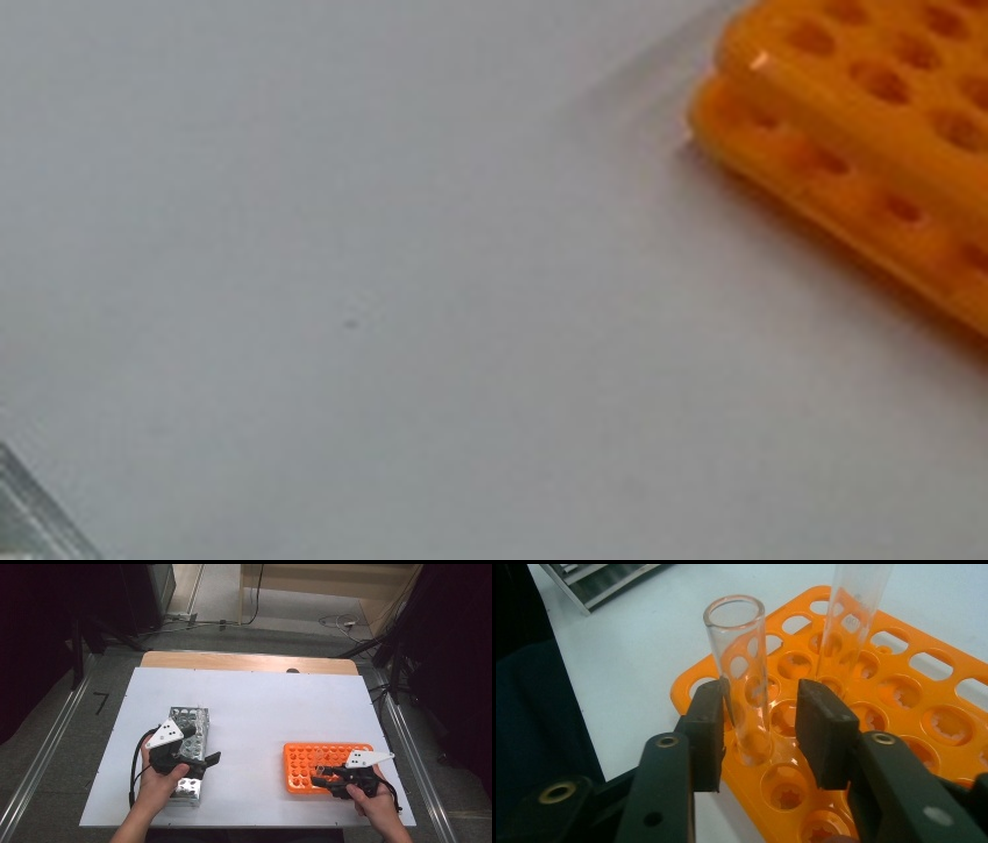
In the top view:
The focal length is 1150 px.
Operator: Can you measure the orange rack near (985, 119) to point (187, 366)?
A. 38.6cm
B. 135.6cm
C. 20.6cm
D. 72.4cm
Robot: C
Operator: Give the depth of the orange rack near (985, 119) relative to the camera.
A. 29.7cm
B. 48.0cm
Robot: A
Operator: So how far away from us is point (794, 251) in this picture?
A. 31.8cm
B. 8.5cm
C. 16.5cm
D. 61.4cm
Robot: A
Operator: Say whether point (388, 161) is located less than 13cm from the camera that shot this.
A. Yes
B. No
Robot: B
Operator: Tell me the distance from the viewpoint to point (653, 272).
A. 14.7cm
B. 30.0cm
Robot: B
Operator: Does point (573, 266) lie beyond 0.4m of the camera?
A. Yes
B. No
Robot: B
